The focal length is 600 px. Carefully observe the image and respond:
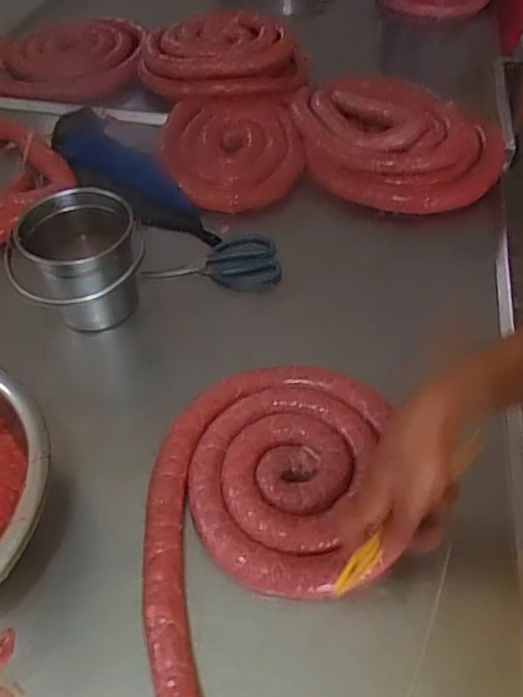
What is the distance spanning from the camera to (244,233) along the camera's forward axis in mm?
880

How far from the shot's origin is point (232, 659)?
20.31 inches

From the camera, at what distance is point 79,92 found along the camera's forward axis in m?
1.158

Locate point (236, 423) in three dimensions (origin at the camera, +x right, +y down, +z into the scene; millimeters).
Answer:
(-27, 80, 638)

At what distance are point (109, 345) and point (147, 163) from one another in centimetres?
38.0

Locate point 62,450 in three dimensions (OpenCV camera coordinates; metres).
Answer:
(-0.250, 0.129, 0.745)

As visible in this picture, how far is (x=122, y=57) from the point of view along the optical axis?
1.151m

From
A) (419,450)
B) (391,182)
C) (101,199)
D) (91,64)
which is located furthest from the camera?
(91,64)

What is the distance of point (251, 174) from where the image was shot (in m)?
0.930

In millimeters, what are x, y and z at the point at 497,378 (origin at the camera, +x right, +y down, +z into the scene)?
(174, 22, 450)

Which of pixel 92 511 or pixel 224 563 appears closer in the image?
pixel 224 563

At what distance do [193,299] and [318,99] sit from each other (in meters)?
0.459

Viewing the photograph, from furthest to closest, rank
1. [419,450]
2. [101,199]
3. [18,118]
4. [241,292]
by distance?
[18,118] → [241,292] → [101,199] → [419,450]

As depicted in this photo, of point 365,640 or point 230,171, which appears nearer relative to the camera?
point 365,640

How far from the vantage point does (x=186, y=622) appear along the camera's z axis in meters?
0.510

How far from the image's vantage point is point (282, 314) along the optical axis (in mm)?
845

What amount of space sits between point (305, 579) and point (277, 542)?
0.040 meters

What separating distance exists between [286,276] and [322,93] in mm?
397

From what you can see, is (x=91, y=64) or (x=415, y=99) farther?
(x=91, y=64)

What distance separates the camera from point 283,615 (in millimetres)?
547

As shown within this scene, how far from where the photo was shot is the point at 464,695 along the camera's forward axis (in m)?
0.528

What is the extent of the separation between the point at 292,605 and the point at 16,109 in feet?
3.157

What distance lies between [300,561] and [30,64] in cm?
110.8
